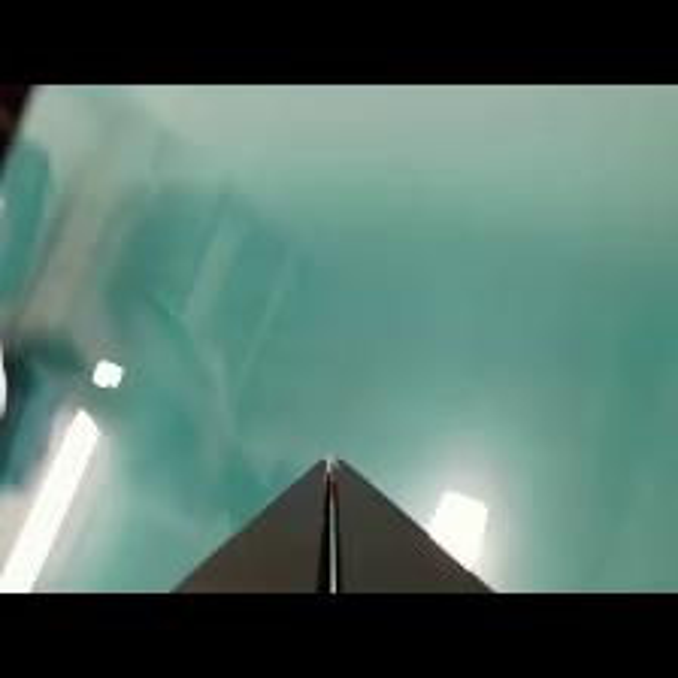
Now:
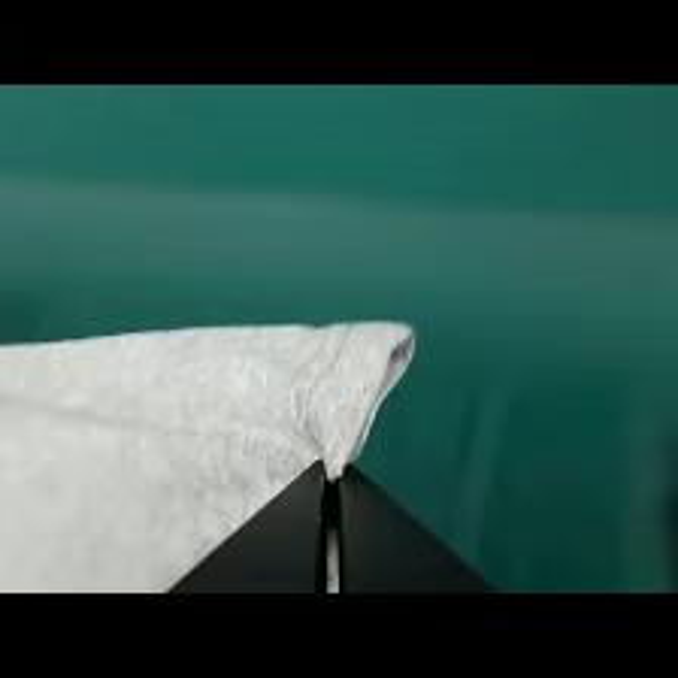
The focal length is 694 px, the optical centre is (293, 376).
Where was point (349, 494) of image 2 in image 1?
on the gripper
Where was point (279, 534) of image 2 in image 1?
on the gripper
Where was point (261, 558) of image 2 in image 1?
on the gripper
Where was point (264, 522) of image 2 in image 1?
on the gripper
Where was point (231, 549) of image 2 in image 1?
on the gripper
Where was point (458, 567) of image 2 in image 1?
on the gripper
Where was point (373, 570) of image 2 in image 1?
on the gripper
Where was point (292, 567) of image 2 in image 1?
on the gripper
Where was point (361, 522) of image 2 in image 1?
on the gripper
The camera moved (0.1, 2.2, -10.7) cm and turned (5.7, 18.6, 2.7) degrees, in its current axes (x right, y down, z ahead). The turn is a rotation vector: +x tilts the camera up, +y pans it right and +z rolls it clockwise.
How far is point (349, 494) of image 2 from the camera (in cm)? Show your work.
Match in image 1: it moves with the camera, so can't triangulate
Depth ≈ 14.5 cm
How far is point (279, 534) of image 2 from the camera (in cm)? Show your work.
Match in image 1: it moves with the camera, so can't triangulate
Depth ≈ 12.3 cm
